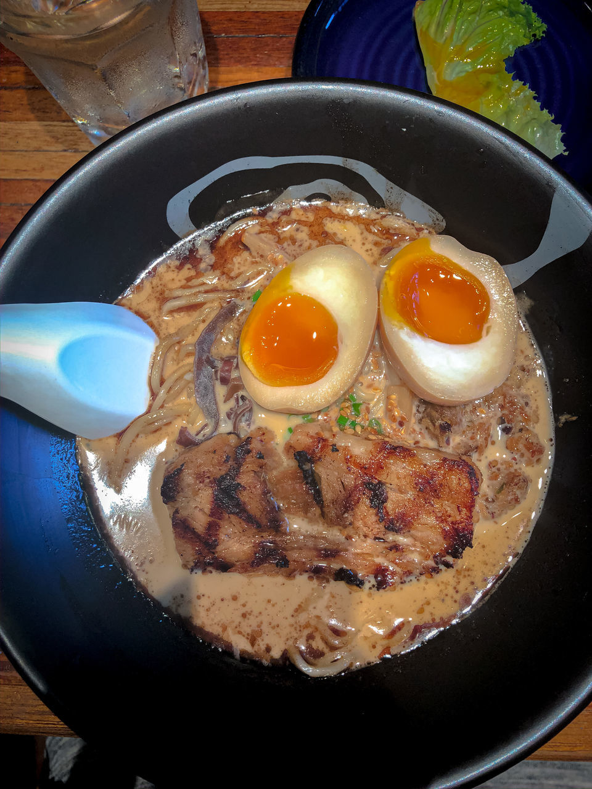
the soft-boiled egg half at (448, 320) breadth: 4.5 cm
the grilled pork belly slice max extent: 10.4 cm
longest side of the orange egg yolk at (435, 295): 3.7 cm
